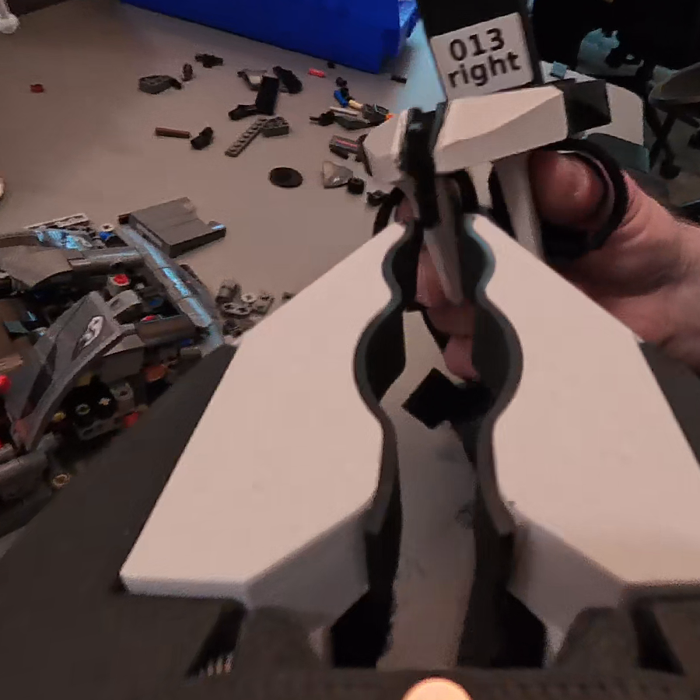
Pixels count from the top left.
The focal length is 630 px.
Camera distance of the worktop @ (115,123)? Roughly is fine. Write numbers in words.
nineteen inches
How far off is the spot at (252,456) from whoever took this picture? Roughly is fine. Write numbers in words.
three inches
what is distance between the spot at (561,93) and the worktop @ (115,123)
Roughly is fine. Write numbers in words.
sixteen inches
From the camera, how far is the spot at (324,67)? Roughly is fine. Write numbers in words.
twenty-four inches
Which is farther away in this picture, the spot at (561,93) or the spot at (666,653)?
the spot at (561,93)
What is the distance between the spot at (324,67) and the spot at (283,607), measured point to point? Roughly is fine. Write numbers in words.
twenty-four inches
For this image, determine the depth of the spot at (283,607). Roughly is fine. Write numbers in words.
three inches
